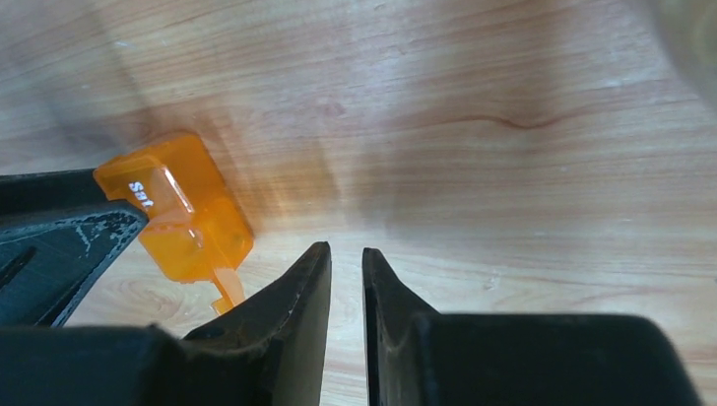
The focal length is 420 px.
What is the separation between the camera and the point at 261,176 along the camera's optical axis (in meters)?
0.164

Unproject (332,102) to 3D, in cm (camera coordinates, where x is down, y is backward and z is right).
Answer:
(-3.2, -13.5, -0.8)

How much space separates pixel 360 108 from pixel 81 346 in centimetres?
11.0

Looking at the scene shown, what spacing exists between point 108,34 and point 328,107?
8.7 centimetres

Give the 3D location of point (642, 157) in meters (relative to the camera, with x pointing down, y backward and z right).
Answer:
(-0.012, -0.111, 0.076)

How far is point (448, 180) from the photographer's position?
0.136 metres

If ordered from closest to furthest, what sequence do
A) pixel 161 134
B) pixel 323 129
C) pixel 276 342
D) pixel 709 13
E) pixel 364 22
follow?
pixel 276 342
pixel 709 13
pixel 364 22
pixel 323 129
pixel 161 134

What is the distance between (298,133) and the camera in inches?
5.76

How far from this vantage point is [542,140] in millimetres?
118

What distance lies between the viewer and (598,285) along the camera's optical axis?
13.8cm

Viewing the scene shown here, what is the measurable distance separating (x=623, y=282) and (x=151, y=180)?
0.539 feet

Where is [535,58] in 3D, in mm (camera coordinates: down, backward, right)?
(-37, -107, 45)

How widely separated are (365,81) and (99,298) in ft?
0.813

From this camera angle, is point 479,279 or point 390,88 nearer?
point 390,88

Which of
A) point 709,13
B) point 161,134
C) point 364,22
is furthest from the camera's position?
point 161,134

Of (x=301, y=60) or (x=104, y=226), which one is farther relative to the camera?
(x=104, y=226)

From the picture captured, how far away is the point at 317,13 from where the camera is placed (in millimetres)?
120

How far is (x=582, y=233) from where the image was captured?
0.130 metres

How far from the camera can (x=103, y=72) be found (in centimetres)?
16.2

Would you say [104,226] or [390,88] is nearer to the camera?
[390,88]

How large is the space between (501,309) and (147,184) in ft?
0.457

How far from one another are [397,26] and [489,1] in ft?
0.081

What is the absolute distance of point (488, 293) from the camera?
15.7 cm
